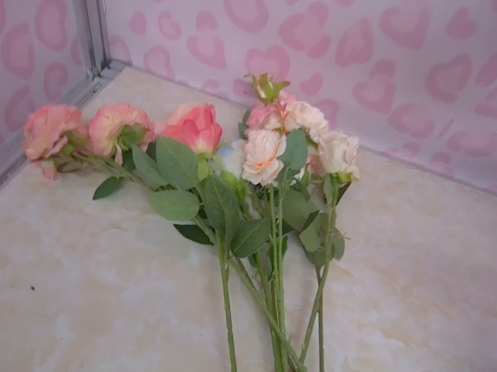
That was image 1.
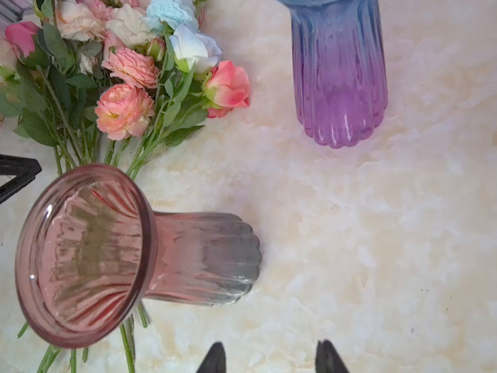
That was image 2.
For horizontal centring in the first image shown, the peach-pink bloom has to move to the right.
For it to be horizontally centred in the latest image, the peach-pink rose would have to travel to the right.
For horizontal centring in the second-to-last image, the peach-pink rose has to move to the right.
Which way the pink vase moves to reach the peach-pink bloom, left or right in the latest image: right.
